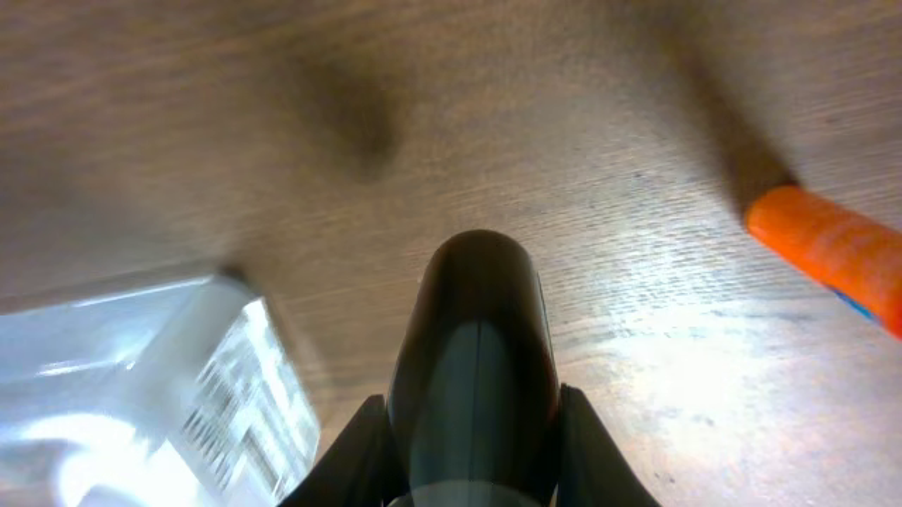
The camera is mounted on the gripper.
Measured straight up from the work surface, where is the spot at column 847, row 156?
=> It's 0 mm up.
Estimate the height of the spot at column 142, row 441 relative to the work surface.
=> Its height is 96 mm.
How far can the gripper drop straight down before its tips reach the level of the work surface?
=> I'd estimate 117 mm.
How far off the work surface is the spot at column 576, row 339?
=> Its height is 0 mm.
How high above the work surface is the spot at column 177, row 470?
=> Its height is 93 mm.
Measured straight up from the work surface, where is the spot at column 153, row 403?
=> Its height is 86 mm.
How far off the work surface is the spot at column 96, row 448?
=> Its height is 100 mm.
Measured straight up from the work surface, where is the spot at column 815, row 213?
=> It's 26 mm up.
